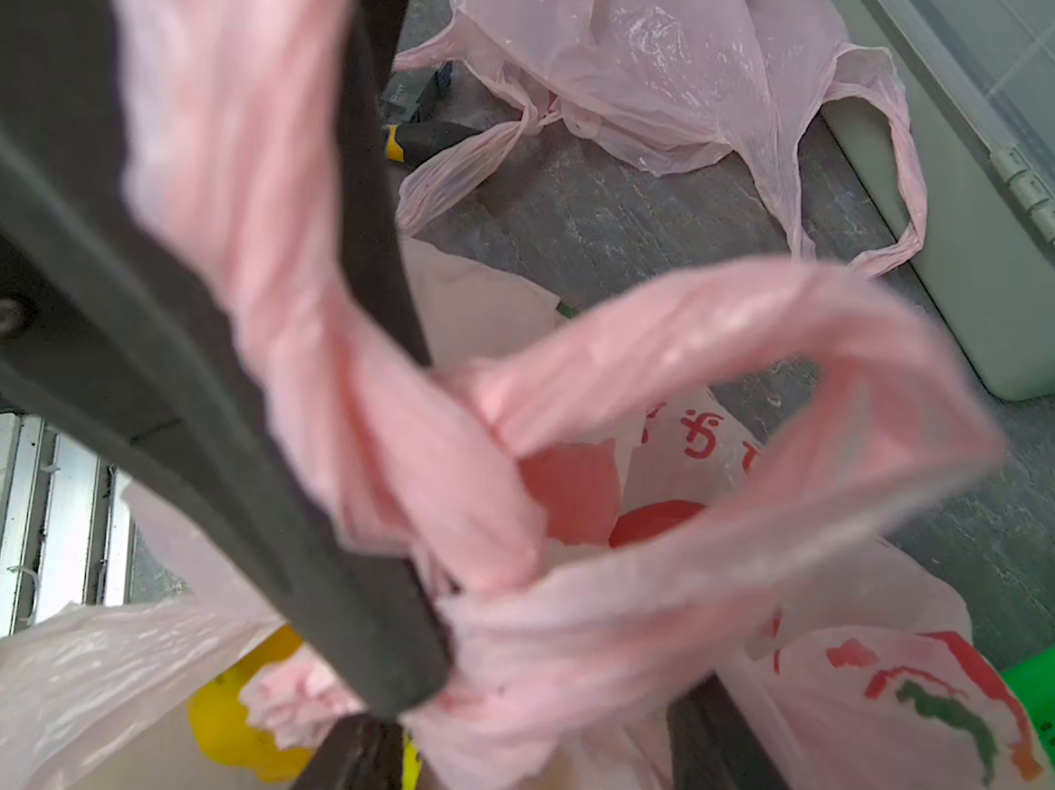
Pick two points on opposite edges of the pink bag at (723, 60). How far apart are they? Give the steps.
Real size ≈ 31.3 cm
Edges: (437, 35), (896, 76)
Size in the image = √((896 - 437)² + (76 - 35)²) = 461 px
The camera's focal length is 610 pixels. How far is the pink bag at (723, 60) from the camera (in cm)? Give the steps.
Distance from the camera = focal length · real size / size in the image = 610 · 31.3 / 461 = 41.4 cm
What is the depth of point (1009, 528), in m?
0.372
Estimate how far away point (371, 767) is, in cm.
7.4
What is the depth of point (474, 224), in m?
0.422
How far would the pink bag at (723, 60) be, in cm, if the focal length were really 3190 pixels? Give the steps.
Distance from the camera = focal length · real size / size in the image = 3190 · 31.3 / 461 = 216.6 cm
